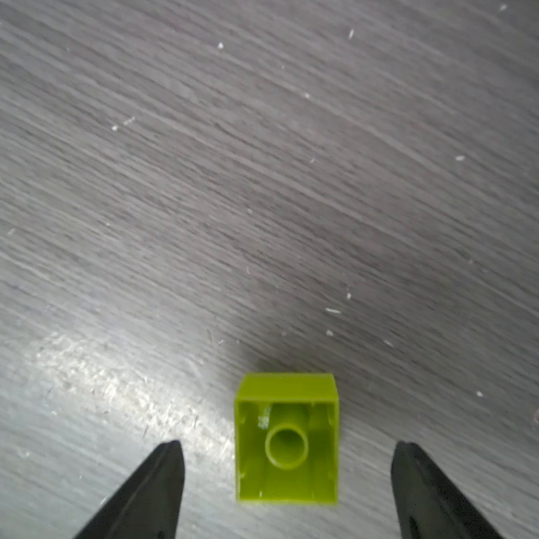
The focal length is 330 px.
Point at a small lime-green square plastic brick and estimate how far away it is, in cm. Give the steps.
Position in the image: (286, 405)
Edges: (235, 438), (338, 439)
Size in pixels = sqrt((338 - 235)^2 + (439 - 438)^2) = 103 px
Real size: about 3.1 cm
Distance from the camera = focal length * real size / size in pixels = 330 * 3.1 / 103 = 9.9 cm
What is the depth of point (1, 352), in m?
0.126
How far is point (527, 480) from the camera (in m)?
0.122
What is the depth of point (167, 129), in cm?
11.8
